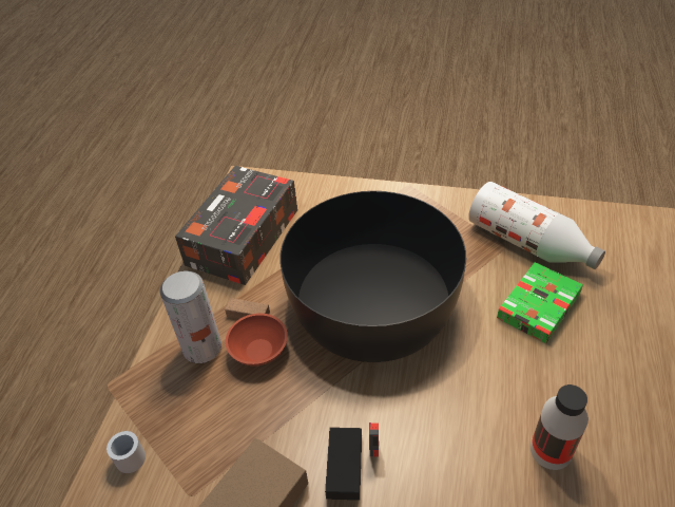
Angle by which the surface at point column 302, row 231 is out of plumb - 3 degrees
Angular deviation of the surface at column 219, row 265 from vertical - 0 degrees
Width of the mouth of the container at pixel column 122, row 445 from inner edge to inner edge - 1.0 inches
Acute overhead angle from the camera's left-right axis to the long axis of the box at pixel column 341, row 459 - 87 degrees
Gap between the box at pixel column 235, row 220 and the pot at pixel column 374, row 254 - 2.5 inches
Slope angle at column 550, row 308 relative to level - 0 degrees
